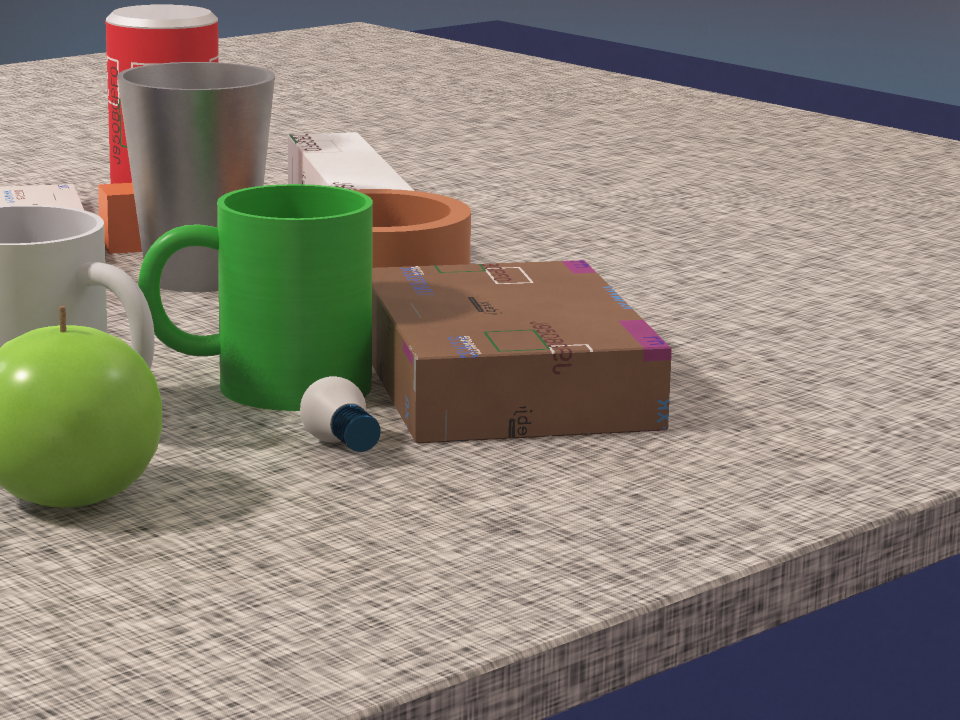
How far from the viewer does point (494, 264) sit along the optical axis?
1168mm

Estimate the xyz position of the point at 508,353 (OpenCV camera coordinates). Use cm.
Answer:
(1.2, -0.3, 102.3)

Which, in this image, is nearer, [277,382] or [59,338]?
[59,338]

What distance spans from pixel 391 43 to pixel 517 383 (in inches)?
41.32

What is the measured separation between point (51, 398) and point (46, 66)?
1.038 m

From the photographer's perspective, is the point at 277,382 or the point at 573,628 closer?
the point at 573,628

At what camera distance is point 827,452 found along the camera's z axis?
40.34 inches

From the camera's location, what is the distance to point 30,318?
0.999 metres

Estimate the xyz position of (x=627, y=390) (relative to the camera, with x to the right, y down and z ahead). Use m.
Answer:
(0.065, 0.014, 1.039)

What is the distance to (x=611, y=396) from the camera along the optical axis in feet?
3.406

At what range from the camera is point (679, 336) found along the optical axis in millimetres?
1192

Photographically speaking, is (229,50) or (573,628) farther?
(229,50)

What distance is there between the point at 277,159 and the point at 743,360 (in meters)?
0.517

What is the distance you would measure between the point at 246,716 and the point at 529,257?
0.609m

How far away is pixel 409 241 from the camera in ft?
3.924

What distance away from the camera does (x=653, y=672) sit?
86.8 centimetres

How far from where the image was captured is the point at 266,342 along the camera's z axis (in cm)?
105.8

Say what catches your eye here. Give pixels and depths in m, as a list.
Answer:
- bulb (339, 414): 1.000 m
- cup (193, 151): 1.223 m
